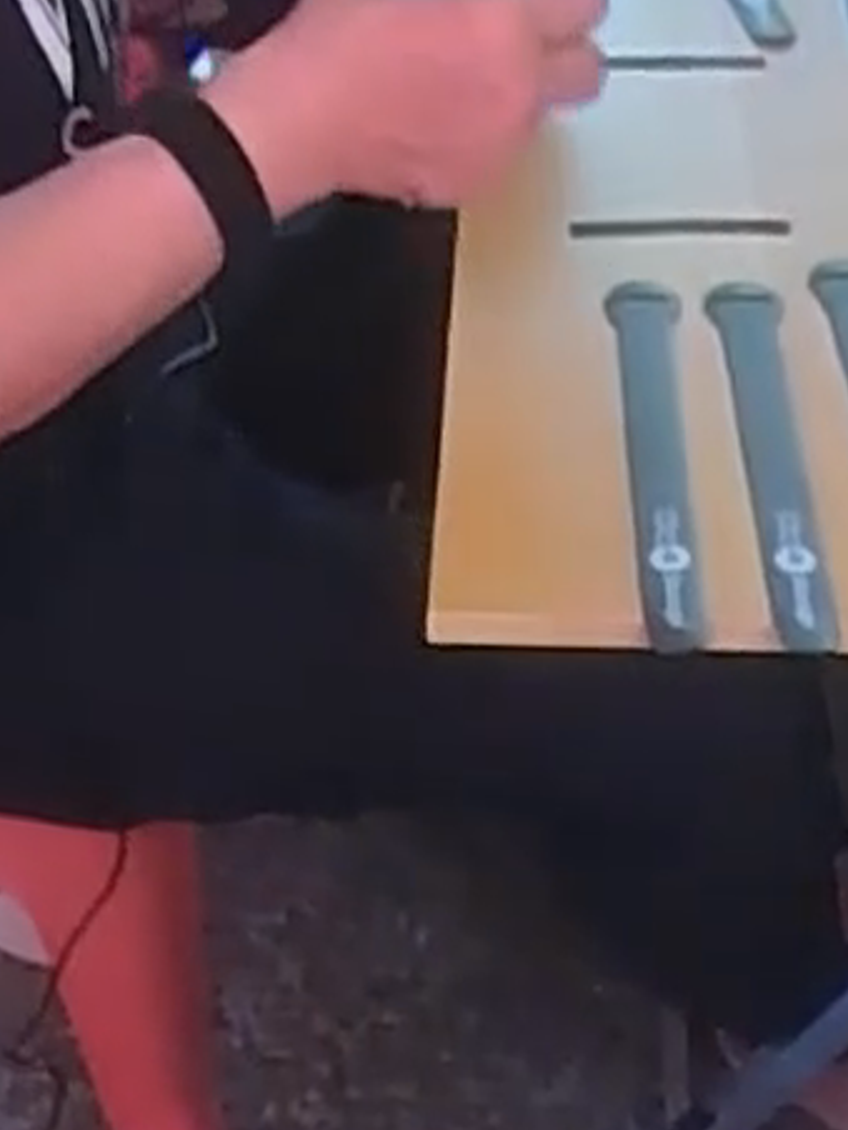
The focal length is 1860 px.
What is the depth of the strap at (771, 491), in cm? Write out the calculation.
Opposite edges: (737, 286), (814, 651)
Physical size: about 12.5 cm
Size in pixels = sqrt((814 - 737)^2 + (651 - 286)^2) = 373 px
Depth = focal length * physical size / size in pixels = 1860 * 12.5 / 373 = 62.3 cm
